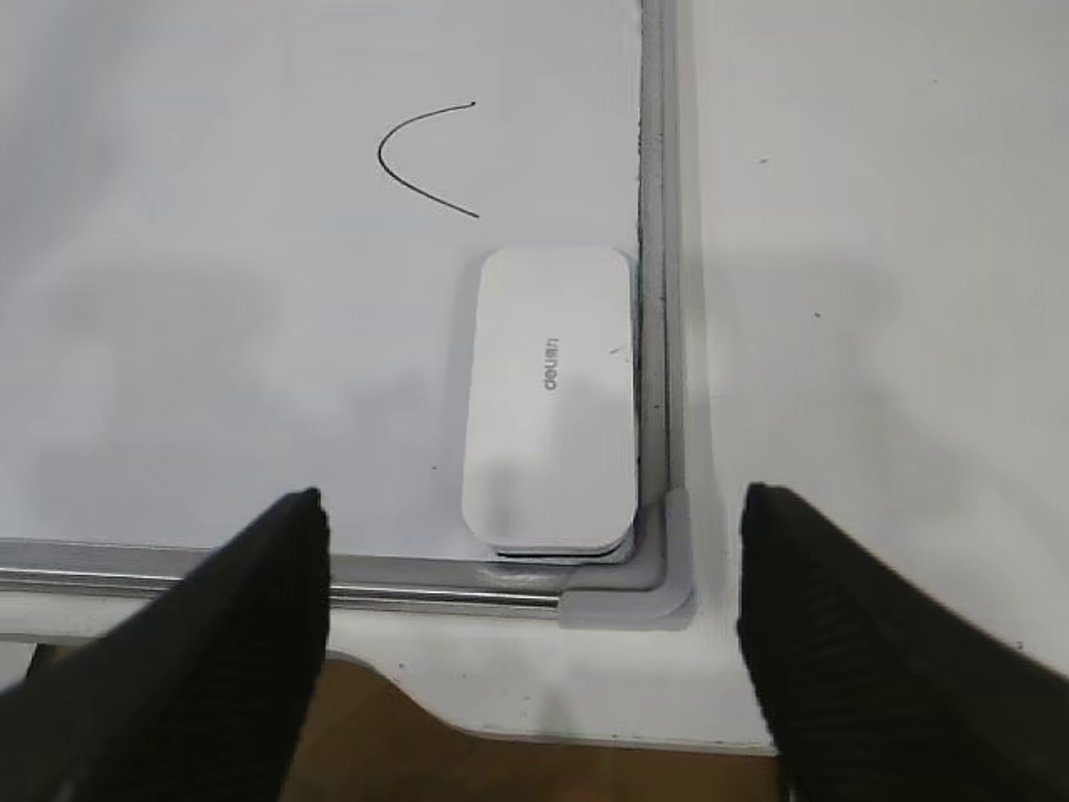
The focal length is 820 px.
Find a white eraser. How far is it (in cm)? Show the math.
Pixel: (552, 398)
Edge pixels: (468, 402), (633, 402)
Size in the image = 633 - 468 = 165 px
Real size ≈ 5.8 cm
Depth = focal length · real size / size in the image = 820 · 5.8 / 165 = 28.8 cm
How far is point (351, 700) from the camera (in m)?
0.274
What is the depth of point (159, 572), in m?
0.294
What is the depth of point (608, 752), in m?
0.269
